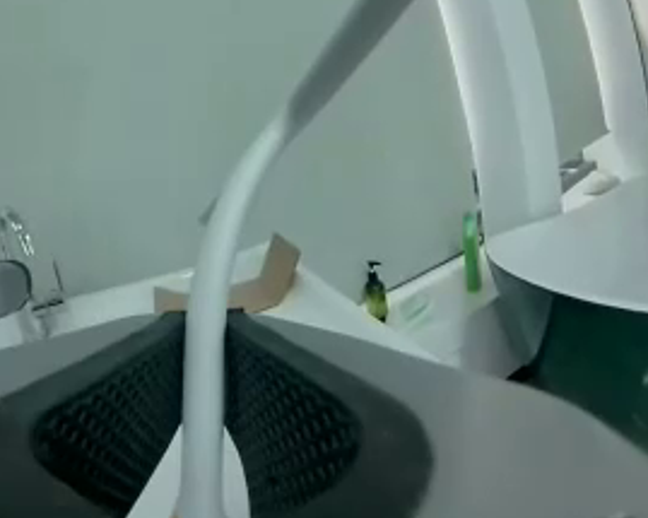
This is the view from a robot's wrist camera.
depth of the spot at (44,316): 0.529 m
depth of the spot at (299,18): 0.824 m
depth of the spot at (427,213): 1.195 m
